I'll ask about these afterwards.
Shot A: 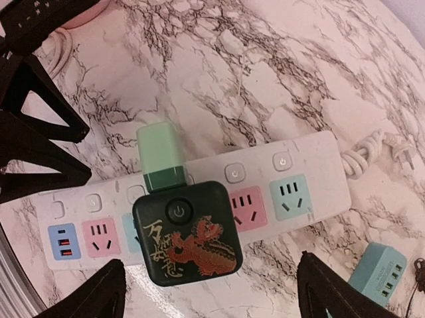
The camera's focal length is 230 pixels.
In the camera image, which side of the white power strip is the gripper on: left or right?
left
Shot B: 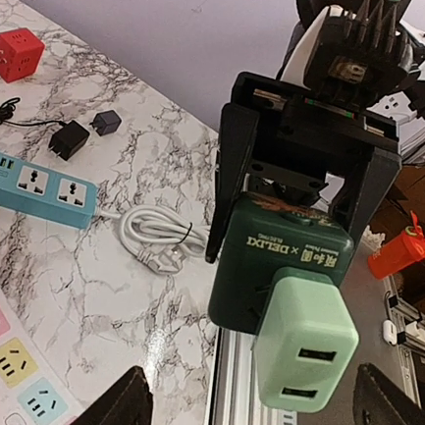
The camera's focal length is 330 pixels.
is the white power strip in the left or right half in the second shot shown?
left
